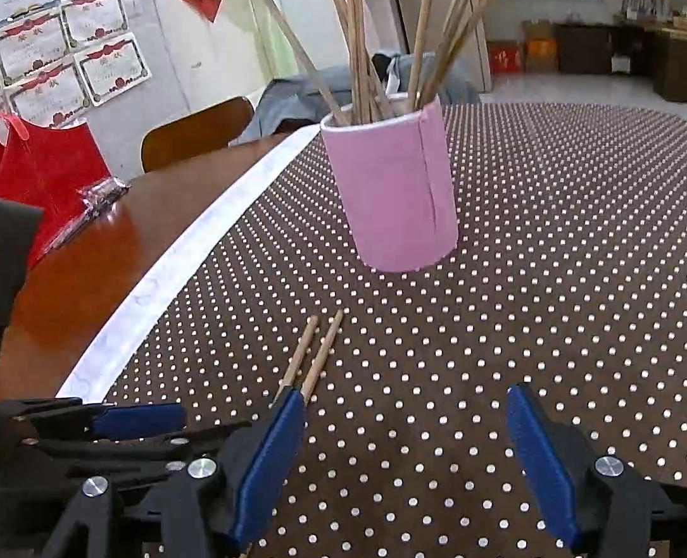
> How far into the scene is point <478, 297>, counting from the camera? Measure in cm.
24.5 cm
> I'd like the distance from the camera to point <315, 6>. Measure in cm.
207.9 cm
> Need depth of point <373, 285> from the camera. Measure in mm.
286 mm
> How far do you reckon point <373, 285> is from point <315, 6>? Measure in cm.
252.0 cm
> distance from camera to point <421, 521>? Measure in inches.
5.9 in
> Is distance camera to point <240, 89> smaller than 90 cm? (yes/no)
No
